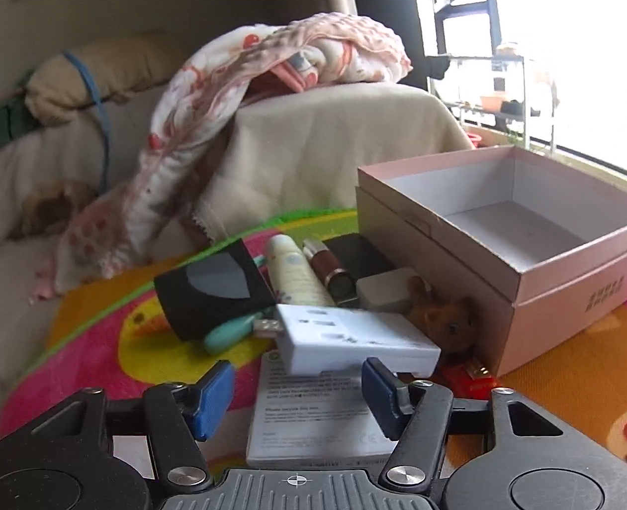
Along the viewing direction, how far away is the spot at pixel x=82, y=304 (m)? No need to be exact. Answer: I'd estimate 0.31 m.
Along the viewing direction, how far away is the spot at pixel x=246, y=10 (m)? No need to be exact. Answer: I'd estimate 0.91 m.
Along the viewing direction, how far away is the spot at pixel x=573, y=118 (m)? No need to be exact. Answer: I'd estimate 1.84 m.
